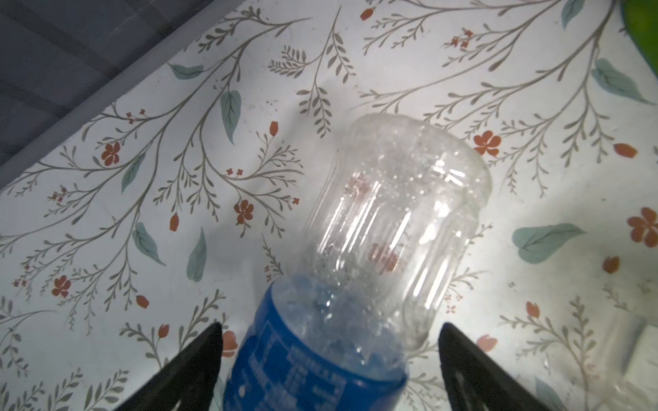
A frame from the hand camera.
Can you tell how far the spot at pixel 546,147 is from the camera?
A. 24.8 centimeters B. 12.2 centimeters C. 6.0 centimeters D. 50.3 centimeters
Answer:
B
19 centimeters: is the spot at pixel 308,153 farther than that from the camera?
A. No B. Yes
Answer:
A
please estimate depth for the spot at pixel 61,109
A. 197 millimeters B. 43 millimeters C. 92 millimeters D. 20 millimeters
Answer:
A
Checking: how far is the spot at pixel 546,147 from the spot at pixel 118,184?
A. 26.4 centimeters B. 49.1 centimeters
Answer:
A
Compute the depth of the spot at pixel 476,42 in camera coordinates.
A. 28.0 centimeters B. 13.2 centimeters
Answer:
B
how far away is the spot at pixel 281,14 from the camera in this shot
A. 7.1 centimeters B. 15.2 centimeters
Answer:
B
